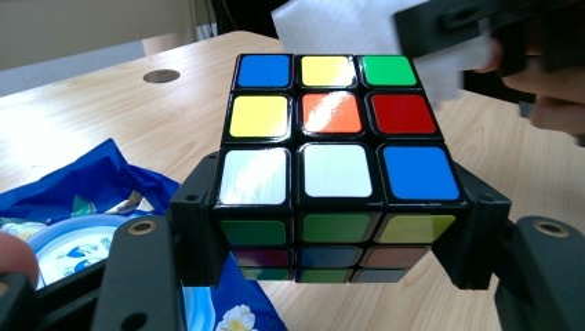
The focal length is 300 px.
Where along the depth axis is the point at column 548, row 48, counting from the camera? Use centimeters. I'd say 14.3 centimeters.
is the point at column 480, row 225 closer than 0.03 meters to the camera no
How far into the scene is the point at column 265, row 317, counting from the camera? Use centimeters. Approximately 13.0 centimeters.
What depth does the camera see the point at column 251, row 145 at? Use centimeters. The depth is 7.9 centimeters.
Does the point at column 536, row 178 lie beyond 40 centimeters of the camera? no
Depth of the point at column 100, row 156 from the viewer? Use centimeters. The point at column 100, row 156 sits about 20.7 centimeters away.
